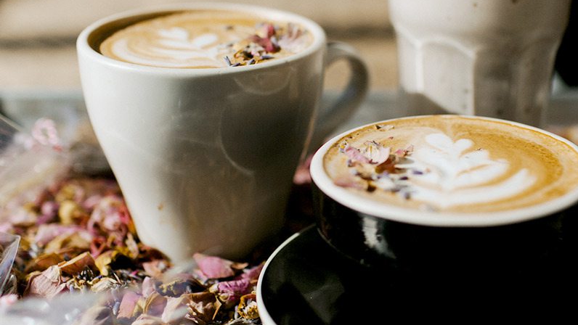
I need the actual distance from the black coffee cup at x=430, y=220 to the white ceramic mug at x=209, y=135, not the on-screen one. Give it in m. Just the number. Answer: 0.108
Can you tell me which is farther away, the tall glass at x=481, y=17 or the white ceramic mug at x=209, y=135? Answer: tall glass
Please report the distance between the lens and the black coffee cup at x=430, y=220. Give it in m. Just the number. Answer: 0.351
With the gripper opened to 0.06m, will the white ceramic mug at x=209, y=135 fit between the fingers? Answer: no
Between the tall glass at x=481, y=17 and the cup rim at x=452, y=215, how far is it in m? Just the number. Answer: 0.153
